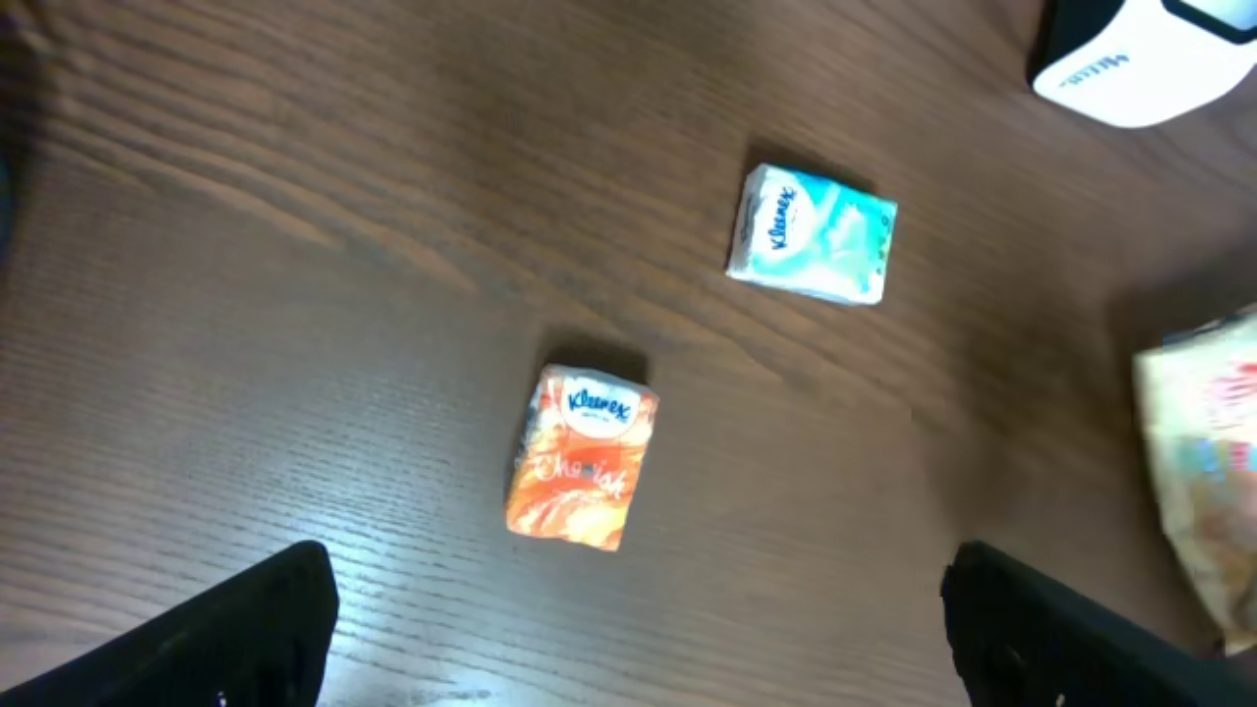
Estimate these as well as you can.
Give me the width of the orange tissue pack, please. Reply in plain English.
It's about 5.5 centimeters across.

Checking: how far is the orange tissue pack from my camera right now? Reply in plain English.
Its depth is about 28.1 centimeters.

